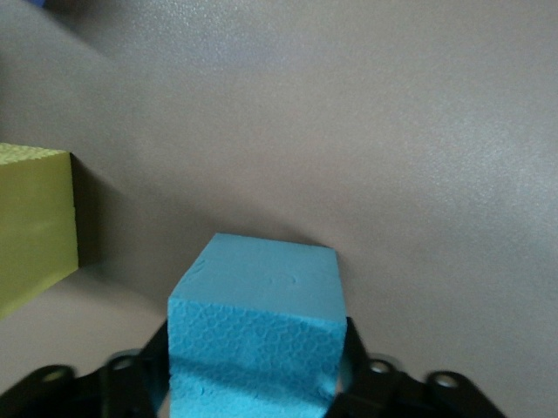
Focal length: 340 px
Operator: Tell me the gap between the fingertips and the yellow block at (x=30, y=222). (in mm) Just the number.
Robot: 115
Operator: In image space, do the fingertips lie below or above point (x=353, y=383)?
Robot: above
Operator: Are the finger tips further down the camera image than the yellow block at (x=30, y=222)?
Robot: yes
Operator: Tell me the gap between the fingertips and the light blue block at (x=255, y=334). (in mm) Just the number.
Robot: 59
